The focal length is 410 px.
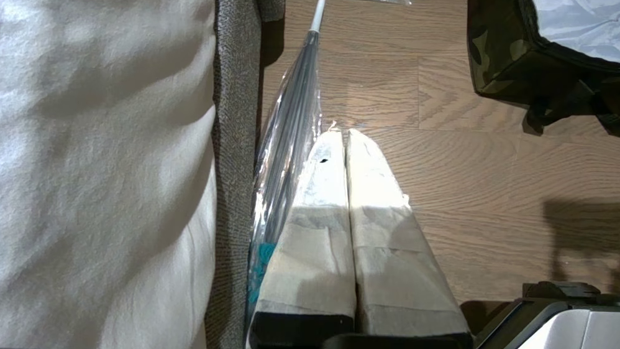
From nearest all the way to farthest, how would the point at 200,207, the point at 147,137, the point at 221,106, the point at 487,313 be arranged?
1. the point at 147,137
2. the point at 200,207
3. the point at 221,106
4. the point at 487,313

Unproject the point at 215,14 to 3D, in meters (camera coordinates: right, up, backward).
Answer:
(-0.083, 0.140, -0.350)

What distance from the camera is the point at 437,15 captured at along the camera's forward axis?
713mm

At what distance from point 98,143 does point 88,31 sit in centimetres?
4.8

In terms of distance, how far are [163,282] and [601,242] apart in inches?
26.67

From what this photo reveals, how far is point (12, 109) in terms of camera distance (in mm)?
134

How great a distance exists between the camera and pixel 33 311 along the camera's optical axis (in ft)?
0.447

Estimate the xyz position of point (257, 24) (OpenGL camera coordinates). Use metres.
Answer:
(-0.071, 0.201, -0.536)

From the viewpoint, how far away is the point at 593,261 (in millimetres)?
634

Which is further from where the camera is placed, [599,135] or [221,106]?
[599,135]

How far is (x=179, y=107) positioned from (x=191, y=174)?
4.5cm

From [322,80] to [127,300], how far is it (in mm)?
557

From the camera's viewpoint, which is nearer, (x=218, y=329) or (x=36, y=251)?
(x=36, y=251)

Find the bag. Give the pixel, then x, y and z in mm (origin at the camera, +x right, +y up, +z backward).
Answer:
(502, 51), at (286, 183, -599)

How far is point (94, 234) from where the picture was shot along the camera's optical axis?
0.173 meters

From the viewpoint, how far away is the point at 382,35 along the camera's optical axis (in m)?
0.708

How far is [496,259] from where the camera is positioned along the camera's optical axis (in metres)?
0.636

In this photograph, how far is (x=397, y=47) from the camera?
704 millimetres
